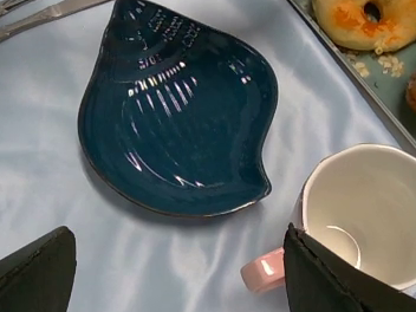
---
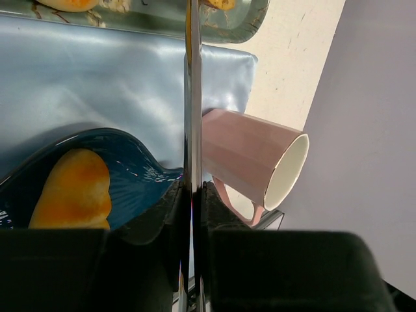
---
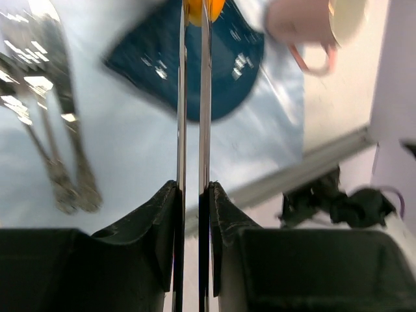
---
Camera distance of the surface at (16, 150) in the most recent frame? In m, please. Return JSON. {"result_m": 0.247}
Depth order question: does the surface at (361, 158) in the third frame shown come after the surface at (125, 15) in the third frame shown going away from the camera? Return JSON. {"result": true}
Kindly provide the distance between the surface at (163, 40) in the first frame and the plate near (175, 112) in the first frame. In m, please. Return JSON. {"result_m": 0.065}
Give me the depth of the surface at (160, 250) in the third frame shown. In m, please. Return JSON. {"result_m": 0.097}
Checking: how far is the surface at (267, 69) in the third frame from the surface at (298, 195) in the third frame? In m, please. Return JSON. {"result_m": 0.291}
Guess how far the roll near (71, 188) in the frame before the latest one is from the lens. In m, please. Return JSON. {"result_m": 0.166}
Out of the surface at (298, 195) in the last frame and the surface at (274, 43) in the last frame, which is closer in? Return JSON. {"result": "surface at (274, 43) in the last frame"}
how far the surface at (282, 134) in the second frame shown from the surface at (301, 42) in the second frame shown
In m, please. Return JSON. {"result_m": 0.255}
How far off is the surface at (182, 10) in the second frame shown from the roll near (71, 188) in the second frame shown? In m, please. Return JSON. {"result_m": 0.165}
